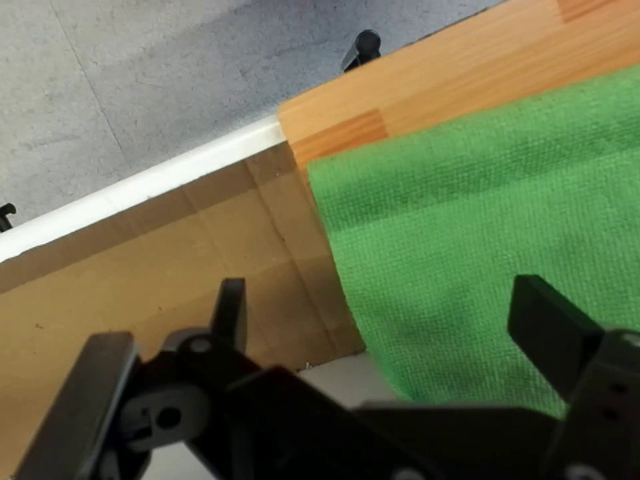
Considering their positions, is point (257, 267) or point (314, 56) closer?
point (257, 267)

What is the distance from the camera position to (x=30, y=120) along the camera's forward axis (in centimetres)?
72.5

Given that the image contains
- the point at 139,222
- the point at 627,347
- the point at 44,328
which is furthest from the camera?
the point at 44,328

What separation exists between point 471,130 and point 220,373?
0.377 ft

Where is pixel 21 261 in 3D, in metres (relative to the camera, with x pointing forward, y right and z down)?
(0.296, -0.185, 0.013)

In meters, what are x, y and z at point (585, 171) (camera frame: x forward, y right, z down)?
(0.162, 0.086, -0.022)

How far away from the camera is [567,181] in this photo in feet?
0.53

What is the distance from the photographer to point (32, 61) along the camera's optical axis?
27.60 inches

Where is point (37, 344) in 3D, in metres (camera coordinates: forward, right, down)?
(0.320, -0.190, 0.070)

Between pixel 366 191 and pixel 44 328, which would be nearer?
pixel 366 191

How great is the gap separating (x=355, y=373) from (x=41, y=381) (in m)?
0.22

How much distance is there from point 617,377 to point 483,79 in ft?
0.37

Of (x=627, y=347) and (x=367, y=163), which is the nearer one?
(x=627, y=347)

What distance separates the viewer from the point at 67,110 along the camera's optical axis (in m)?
0.72

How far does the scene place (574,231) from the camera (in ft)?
0.54

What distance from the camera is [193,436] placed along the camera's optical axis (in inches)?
4.43

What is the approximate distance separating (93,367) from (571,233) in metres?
0.15

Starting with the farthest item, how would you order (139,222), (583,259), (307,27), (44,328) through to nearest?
(307,27) → (44,328) → (139,222) → (583,259)

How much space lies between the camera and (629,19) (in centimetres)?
16.5

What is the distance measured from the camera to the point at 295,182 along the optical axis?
0.28 metres

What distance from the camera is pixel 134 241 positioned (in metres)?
0.29

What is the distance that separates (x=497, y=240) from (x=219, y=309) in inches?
3.69

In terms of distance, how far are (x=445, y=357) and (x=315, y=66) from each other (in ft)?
1.95
